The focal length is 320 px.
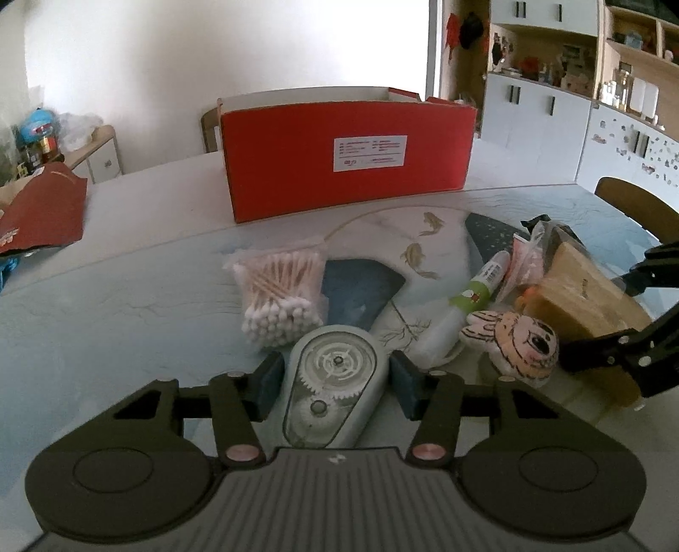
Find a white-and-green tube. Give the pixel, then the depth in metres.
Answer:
(462,305), 0.180 metres

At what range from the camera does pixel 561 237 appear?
186mm

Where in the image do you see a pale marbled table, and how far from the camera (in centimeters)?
(127,305), 20.6 centimeters

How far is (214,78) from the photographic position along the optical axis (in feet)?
2.965

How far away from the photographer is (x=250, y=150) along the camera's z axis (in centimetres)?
25.5

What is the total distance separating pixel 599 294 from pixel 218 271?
276mm

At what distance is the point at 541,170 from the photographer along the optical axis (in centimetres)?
49.0

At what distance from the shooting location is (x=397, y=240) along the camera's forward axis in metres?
0.273

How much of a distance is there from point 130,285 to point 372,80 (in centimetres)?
124.5

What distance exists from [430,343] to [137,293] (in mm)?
216

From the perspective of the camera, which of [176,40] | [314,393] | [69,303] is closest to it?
[314,393]

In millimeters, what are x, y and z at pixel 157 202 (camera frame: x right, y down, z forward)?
(-227, -102, 353)

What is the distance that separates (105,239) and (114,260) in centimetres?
6.2

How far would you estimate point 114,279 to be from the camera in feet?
0.760

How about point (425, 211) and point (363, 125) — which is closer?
point (363, 125)

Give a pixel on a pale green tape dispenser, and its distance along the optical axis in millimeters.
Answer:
[330,382], 135 millimeters

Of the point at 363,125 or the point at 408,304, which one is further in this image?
the point at 363,125

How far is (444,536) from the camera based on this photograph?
3.6cm

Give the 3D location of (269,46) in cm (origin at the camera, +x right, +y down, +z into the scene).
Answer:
(-23.7, -85.1, 89.4)

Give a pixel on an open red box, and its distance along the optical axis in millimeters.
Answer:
[348,156], 293 millimeters

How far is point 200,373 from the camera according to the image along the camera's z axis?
16.4 centimetres
